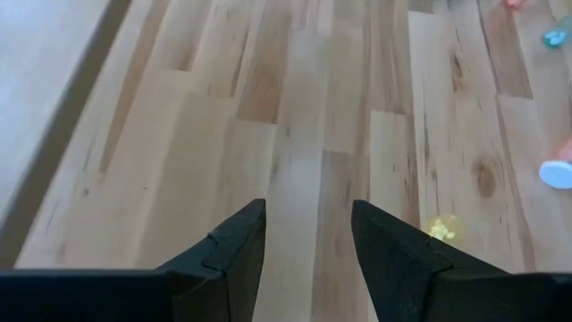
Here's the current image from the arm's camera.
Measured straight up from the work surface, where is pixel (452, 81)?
approximately 0 centimetres
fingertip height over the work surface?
approximately 13 centimetres
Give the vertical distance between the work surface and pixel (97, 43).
approximately 14 centimetres
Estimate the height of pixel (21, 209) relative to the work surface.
approximately 14 centimetres
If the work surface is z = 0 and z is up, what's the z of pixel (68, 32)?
approximately 15 centimetres
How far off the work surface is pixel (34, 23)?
approximately 15 centimetres
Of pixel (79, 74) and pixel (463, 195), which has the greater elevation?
pixel (79, 74)
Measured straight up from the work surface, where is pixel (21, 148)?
approximately 15 centimetres
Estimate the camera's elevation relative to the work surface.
approximately 24 centimetres
